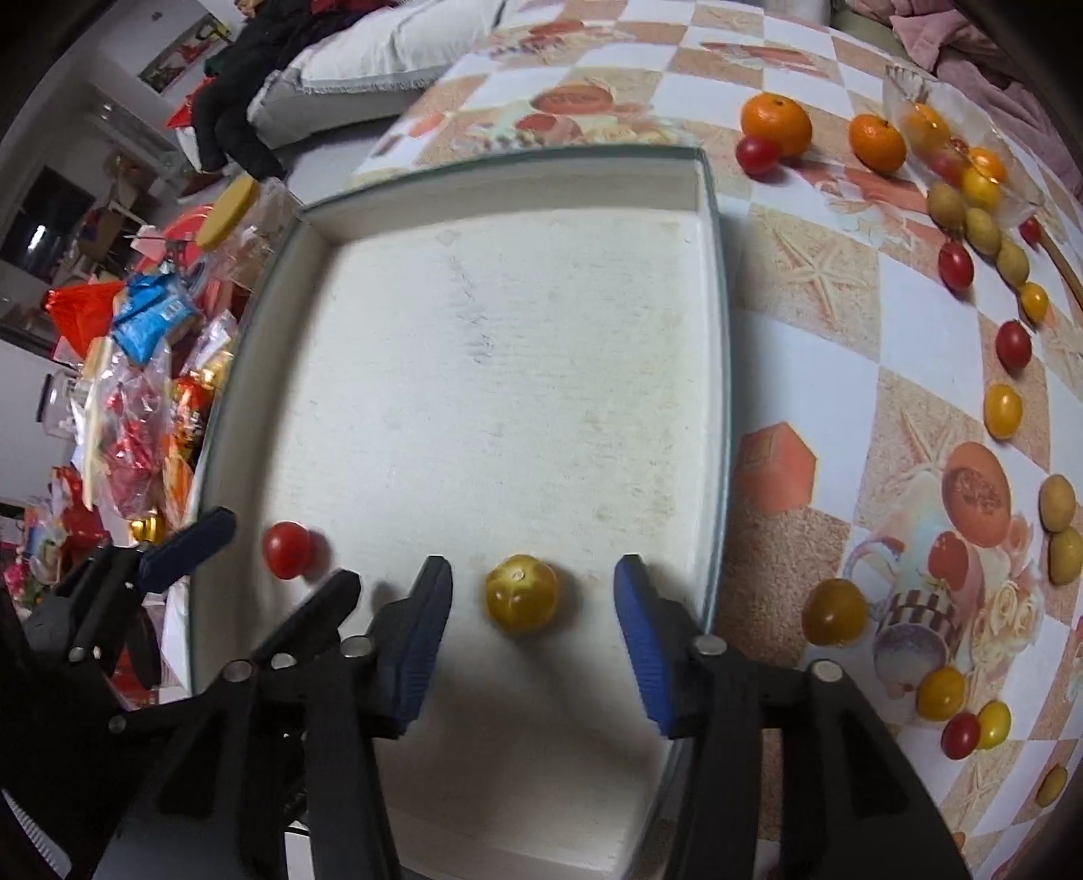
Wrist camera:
<question>Turned a quarter turn clockwise, would the yellow cherry tomato near column 521, row 594 sit above the red cherry tomato near column 286, row 550 in the picture?
[A] no
[B] yes</question>
<answer>A</answer>
<question>If a cursor moved straight across the picture from left to right, would it pass the yellow cherry tomato near column 521, row 594 before the red cherry tomato near column 286, row 550?
[A] no
[B] yes</question>
<answer>A</answer>
